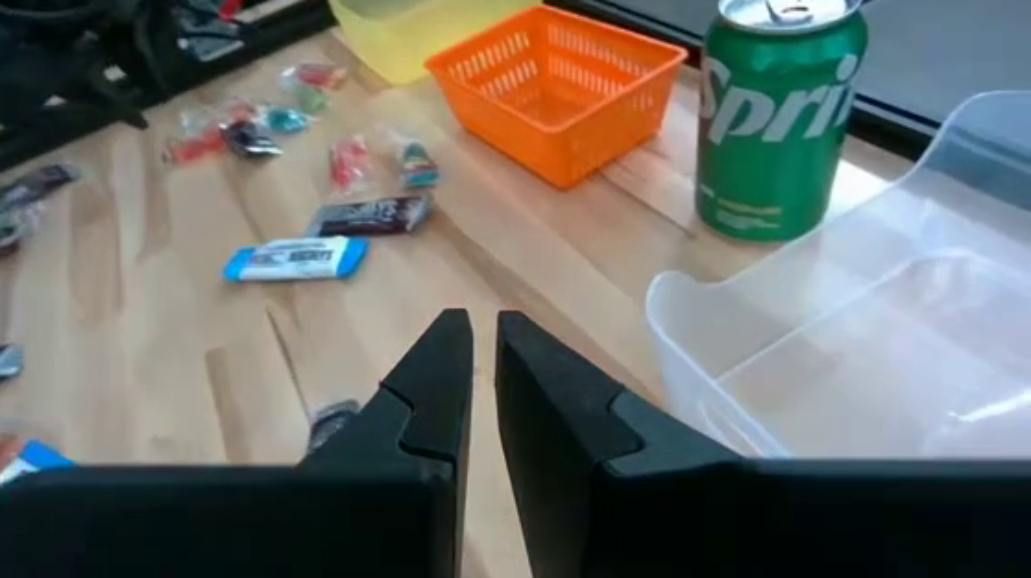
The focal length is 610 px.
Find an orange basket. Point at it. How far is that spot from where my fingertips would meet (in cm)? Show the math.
Where the fingertips would meet: at (496, 346), depth ≈ 10.9 cm
Orange basket: at (557, 82), depth ≈ 46.4 cm
Forward = object depth − fingertip depth = 46.4 − 10.9 = 35.5 cm
Right of the fingertips ≈ 8.1 cm
Down from the fingertips ≈ -14.3 cm
Straight-line distance = √(forward² + right² + down²) = √(35.5² + 8.1² + (-14.3)²) = 39.1 cm
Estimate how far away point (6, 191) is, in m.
0.511
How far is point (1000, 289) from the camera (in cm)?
26.4
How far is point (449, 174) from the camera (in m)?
0.403
